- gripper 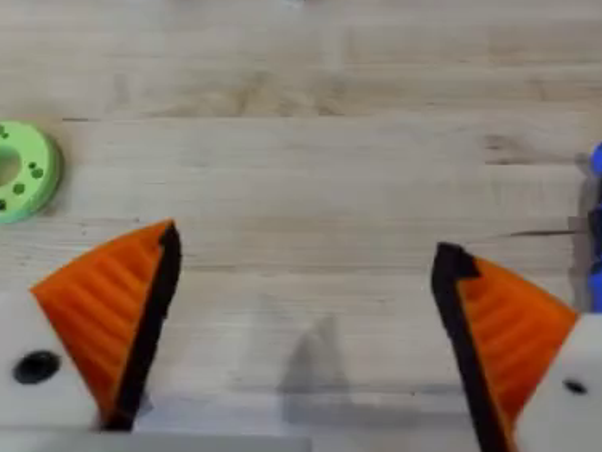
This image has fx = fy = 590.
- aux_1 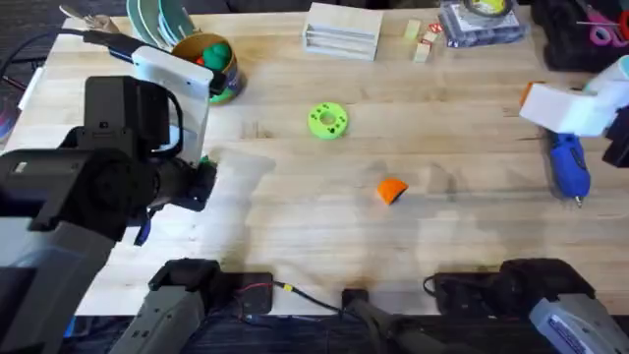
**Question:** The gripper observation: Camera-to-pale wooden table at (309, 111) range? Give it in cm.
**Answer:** approx. 49.9cm

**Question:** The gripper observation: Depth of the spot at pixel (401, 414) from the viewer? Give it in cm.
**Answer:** approx. 42.3cm

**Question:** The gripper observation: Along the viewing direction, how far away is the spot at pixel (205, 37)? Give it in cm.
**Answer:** approx. 52.9cm

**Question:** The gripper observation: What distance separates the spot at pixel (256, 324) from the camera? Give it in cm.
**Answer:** approx. 44.9cm

